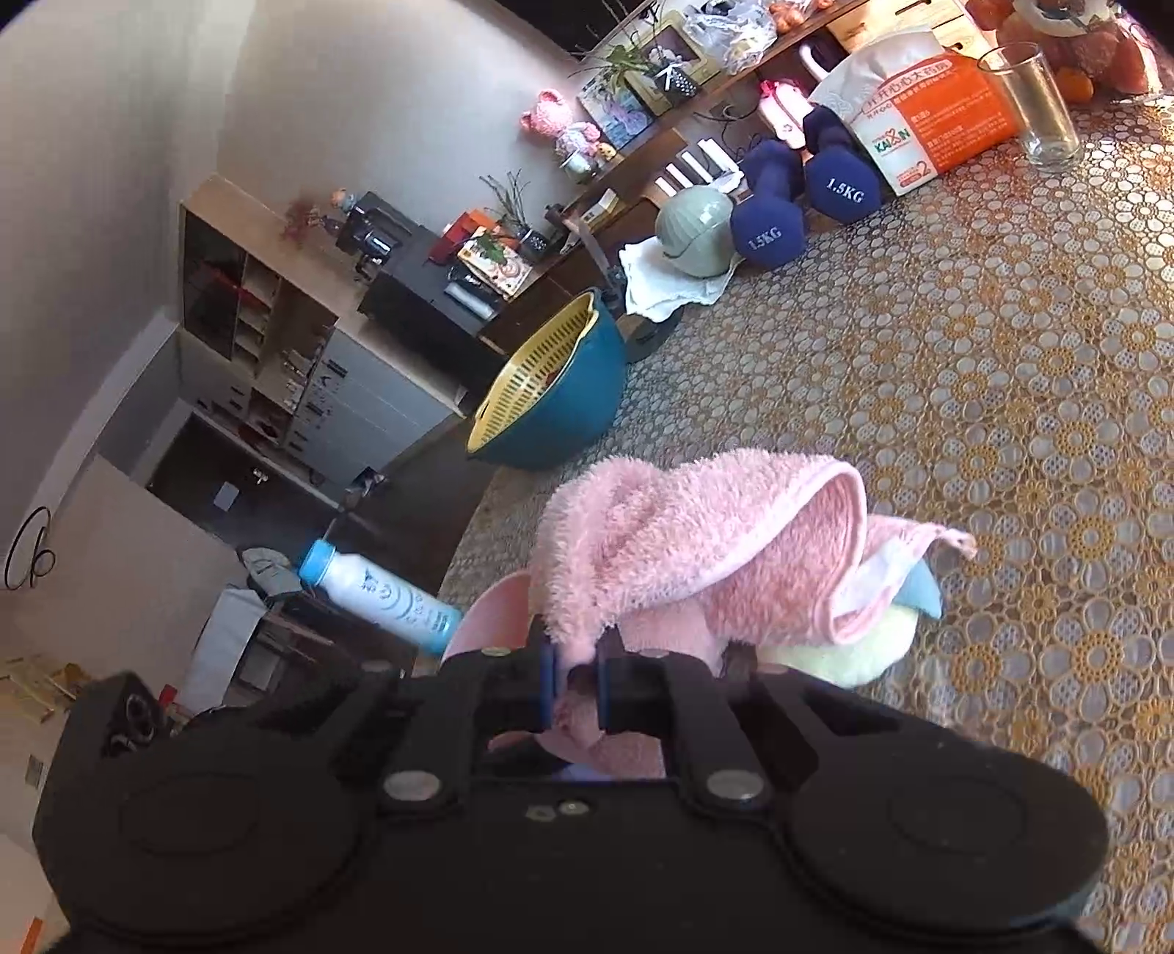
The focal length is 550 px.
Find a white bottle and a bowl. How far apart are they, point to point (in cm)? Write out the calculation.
White bottle: at (356, 584), depth ≈ 43.3 cm
Bowl: at (552, 402), depth ≈ 41.9 cm
Difference in the image plane ≈ 22.2 cm
Depth difference = 43.3 - 41.9 = 1.4 cm
Distance = √(difference in the image plane² + depth difference²) = √(22.2² + 1.4²) = 22.2 cm
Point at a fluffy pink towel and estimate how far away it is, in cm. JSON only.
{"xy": [768, 548], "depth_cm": 14.4}
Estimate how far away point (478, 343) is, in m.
2.46
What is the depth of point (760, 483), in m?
0.15
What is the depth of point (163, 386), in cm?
368.9
